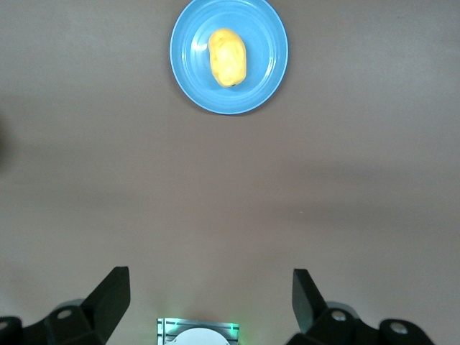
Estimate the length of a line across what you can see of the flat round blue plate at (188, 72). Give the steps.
Real size: about 20.1 cm
Opposite edges: (170, 57), (287, 57)
Size in the image = 287 - 170 = 117 px
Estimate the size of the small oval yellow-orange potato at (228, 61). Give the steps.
Real size: about 8.9 cm
Opposite edges: (224, 29), (232, 86)
Size in the image = sqrt((232 - 224)^2 + (86 - 29)^2) = 58 px
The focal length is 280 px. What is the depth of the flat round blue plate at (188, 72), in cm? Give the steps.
Depth = focal length * real size / size in the image = 280 * 20.1 / 117 = 48.1 cm
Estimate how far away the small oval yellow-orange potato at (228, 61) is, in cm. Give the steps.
Depth = focal length * real size / size in the image = 280 * 8.9 / 58 = 43.0 cm
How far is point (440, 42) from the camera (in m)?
0.477
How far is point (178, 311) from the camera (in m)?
0.635
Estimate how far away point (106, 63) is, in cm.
49.8
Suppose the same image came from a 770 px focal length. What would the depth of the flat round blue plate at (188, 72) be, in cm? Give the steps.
Depth = focal length * real size / size in the image = 770 * 20.1 / 117 = 132.3 cm
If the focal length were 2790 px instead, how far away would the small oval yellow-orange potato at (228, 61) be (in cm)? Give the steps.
Depth = focal length * real size / size in the image = 2790 * 8.9 / 58 = 428.1 cm
